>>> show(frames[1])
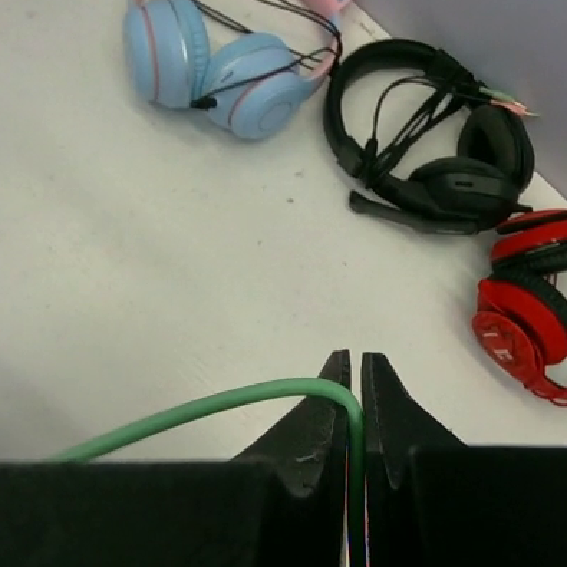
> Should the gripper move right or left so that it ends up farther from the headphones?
left
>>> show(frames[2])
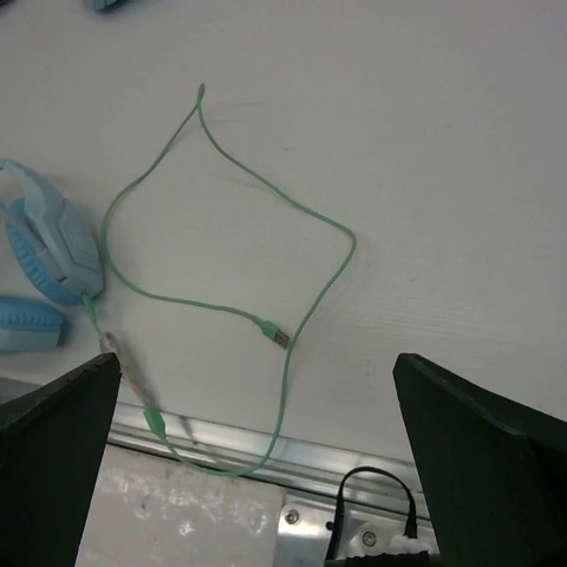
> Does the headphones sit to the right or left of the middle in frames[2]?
left
